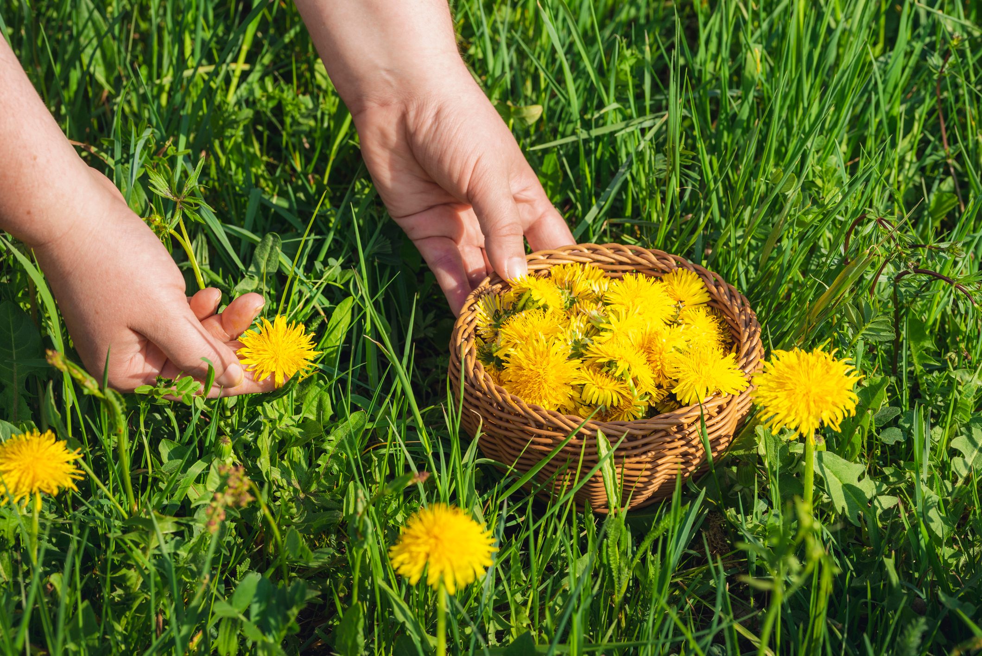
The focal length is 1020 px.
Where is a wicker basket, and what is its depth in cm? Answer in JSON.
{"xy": [643, 438], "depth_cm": 54.7}
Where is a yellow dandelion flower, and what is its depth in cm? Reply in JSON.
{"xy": [805, 391], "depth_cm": 47.4}
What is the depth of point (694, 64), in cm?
76.5
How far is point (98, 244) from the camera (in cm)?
54.1
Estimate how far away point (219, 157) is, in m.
0.765
